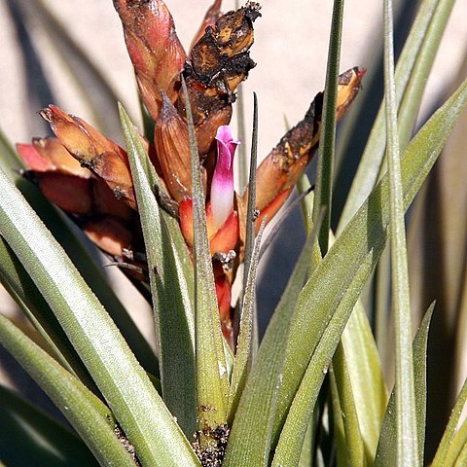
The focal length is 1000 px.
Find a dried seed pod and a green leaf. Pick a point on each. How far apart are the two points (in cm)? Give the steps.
Dried seed pod: at (298, 149), depth: about 27.0 cm
Green leaf: at (205, 311), depth: about 22.8 cm
Difference across the image: about 4.7 cm
Depth difference = 27.0 - 22.8 = 4.2 cm
Total distance = sqrt(difference across the image^2 + depth difference^2) = sqrt(4.7^2 + 4.2^2) = 6.3 cm
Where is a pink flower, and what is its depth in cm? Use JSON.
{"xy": [223, 177], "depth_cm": 25.2}
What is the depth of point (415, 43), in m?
0.304
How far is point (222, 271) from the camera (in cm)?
26.4
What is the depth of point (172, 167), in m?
0.255
